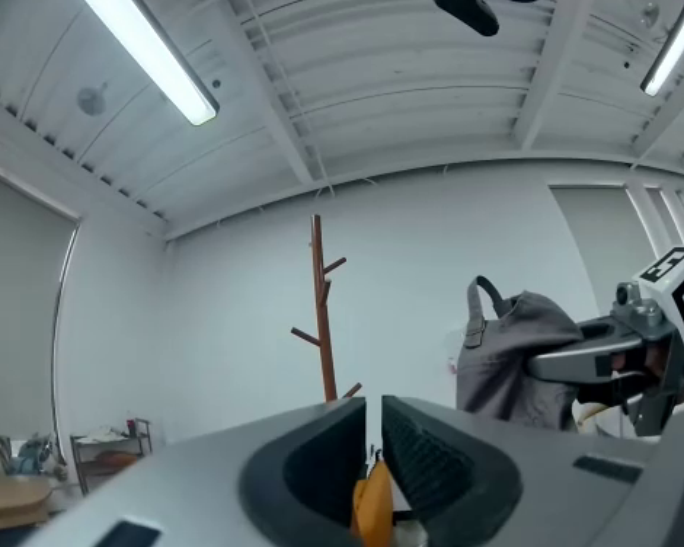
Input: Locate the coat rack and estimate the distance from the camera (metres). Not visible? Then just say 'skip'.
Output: (320,312), 0.61 m
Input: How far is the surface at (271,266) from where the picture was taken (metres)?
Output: Roughly 1.91 m
